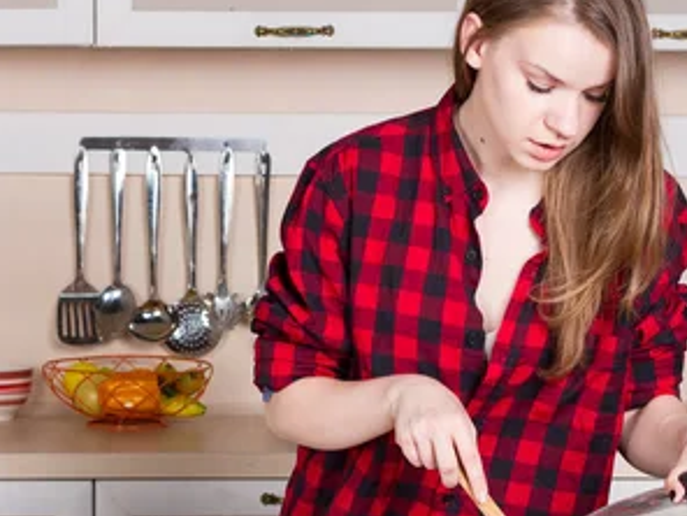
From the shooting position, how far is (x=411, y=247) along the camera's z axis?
2066mm

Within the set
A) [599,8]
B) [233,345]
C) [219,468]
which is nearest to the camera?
[599,8]

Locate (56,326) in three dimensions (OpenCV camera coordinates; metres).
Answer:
(-0.56, 0.13, 3.68)

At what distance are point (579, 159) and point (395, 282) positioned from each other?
0.24m

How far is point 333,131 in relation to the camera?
3.68m

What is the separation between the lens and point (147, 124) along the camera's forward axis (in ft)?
12.0

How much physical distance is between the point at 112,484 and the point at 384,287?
1.17 meters

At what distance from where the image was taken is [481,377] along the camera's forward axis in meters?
2.08

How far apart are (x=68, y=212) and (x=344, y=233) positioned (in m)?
1.71

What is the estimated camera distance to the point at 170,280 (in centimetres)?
370

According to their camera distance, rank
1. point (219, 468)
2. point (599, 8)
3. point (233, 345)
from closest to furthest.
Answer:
point (599, 8)
point (219, 468)
point (233, 345)

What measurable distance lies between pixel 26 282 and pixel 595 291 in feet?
6.14

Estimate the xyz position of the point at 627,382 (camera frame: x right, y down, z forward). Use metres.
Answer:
(0.32, 0.14, 2.17)

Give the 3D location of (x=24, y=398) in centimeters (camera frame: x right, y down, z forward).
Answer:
(-59, 26, 351)

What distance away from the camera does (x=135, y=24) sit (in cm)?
334

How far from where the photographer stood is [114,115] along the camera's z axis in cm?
367

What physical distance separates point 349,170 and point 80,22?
1383 mm

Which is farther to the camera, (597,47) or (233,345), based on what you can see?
(233,345)

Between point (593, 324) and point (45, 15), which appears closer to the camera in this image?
point (593, 324)

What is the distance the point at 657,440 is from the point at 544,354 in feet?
0.56

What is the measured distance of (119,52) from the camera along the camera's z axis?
3.66m

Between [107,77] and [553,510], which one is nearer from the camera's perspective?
[553,510]

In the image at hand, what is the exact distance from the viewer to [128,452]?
10.2ft
